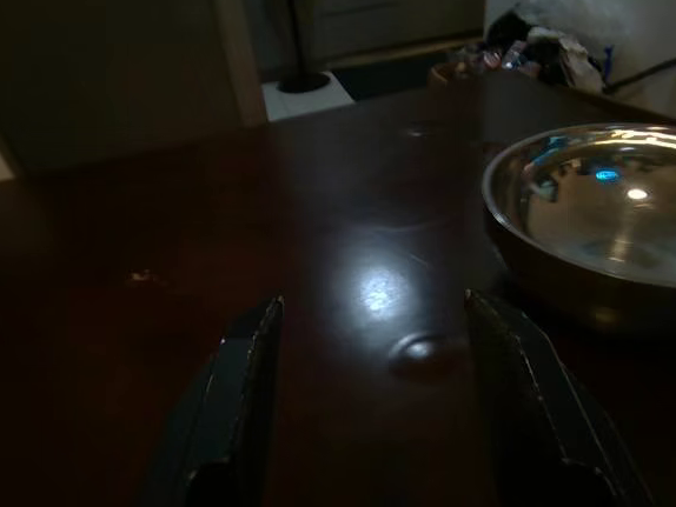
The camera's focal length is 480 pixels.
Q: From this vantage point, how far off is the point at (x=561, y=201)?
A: It's roughly 30.4 cm from the lens.
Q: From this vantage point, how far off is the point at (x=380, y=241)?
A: It's roughly 34.4 cm from the lens.
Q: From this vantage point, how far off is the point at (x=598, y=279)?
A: It's roughly 22.2 cm from the lens.
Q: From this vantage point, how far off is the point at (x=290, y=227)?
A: It's roughly 37.3 cm from the lens.
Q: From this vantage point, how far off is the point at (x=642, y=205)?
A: It's roughly 29.8 cm from the lens.
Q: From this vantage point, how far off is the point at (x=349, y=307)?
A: It's roughly 29.2 cm from the lens.
